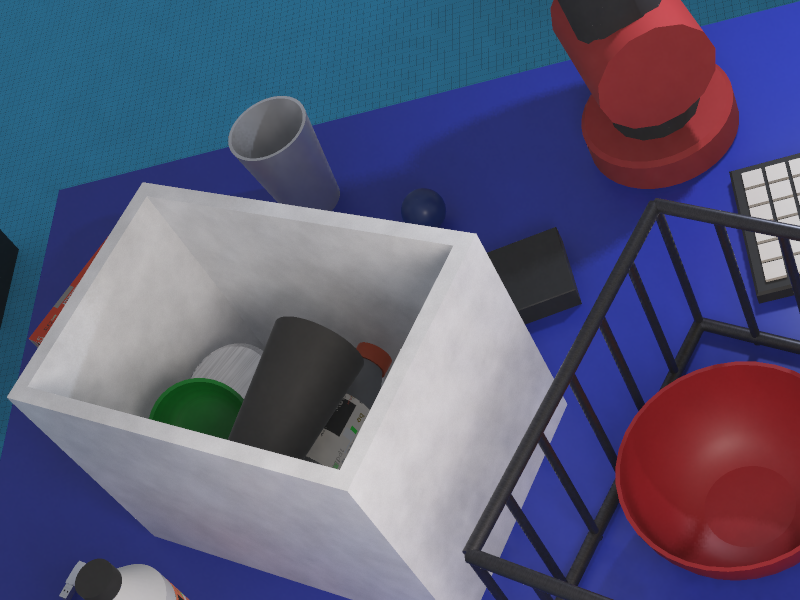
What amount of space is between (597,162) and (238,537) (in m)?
0.44

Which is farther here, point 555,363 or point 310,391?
point 555,363

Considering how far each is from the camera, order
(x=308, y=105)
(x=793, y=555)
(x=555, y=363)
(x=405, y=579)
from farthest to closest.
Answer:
(x=308, y=105)
(x=555, y=363)
(x=405, y=579)
(x=793, y=555)

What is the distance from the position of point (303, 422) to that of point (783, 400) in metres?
0.34

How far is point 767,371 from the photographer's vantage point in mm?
1034

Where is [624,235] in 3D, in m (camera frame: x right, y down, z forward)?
(0.186, -0.054, 1.232)

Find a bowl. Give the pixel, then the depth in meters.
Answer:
(717, 471), 1.068 meters

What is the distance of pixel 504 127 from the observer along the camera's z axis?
1356mm

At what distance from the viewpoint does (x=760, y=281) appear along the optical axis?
1139mm

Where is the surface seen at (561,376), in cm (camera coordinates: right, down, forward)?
(10.6, 5.0, 97.5)

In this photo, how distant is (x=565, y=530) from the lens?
109.1cm

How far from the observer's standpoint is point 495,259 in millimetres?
1240

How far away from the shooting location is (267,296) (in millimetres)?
1201

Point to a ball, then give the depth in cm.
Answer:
[423,208], 128.5 cm

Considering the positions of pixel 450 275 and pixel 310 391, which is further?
pixel 310 391

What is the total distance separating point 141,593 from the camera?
1.05 m

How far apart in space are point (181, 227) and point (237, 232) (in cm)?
6.0

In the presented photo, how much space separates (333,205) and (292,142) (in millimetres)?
101

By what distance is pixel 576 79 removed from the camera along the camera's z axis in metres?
1.36
